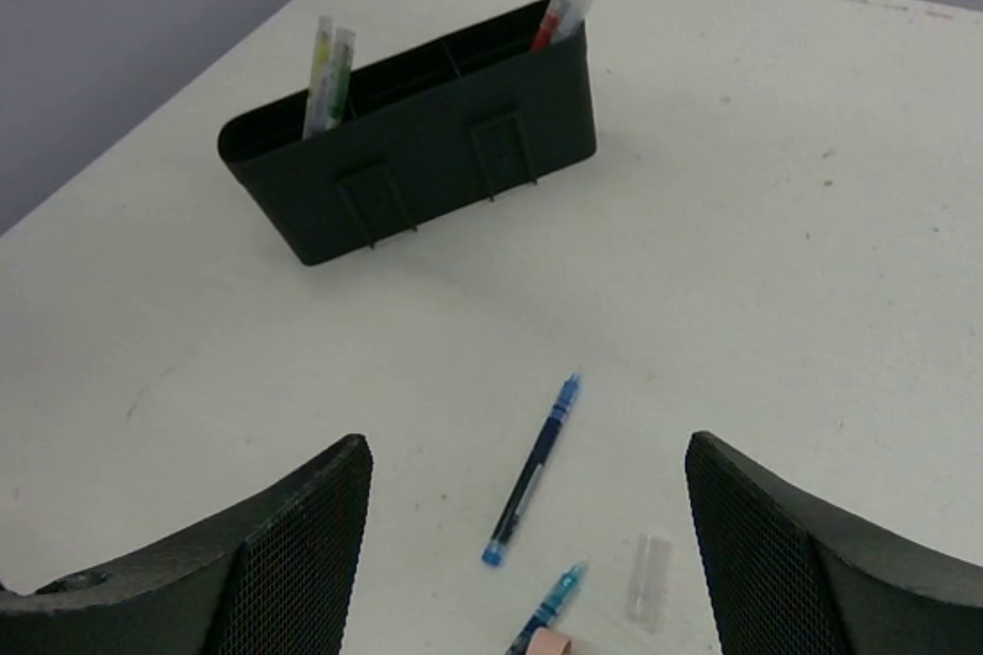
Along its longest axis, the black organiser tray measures 226mm.
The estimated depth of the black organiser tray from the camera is 441mm.
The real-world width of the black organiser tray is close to 106mm.
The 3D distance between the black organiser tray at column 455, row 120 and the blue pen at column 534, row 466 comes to 222mm.
